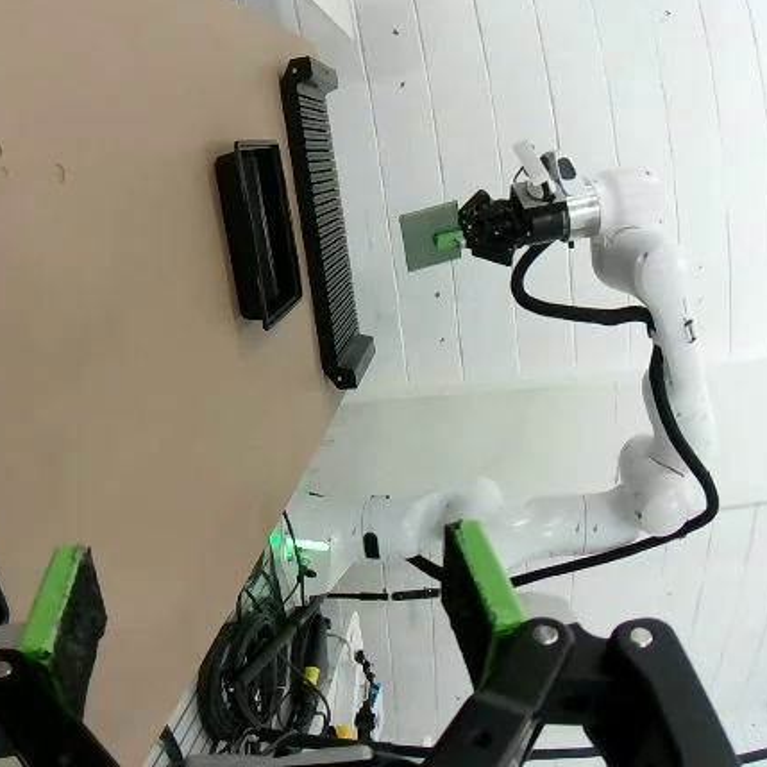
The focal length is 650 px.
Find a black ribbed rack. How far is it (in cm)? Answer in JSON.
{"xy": [310, 79], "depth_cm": 84.7}
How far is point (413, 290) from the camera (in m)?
2.098
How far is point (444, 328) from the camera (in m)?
2.105
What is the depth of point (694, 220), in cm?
179.1
